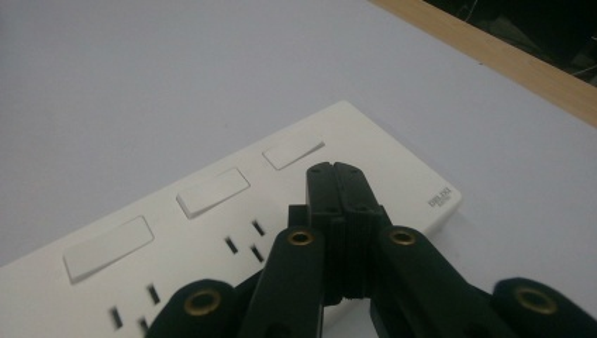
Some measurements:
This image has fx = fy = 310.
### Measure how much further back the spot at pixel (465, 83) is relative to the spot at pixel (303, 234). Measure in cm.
About 17.3 cm.

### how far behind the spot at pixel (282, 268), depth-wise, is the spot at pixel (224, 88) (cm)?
That's about 16.3 cm.

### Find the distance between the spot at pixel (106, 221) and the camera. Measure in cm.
About 12.5 cm from the camera.

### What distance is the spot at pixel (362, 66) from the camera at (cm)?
That's 25.2 cm.

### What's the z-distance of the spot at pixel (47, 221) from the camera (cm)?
Somewhere near 15.0 cm.

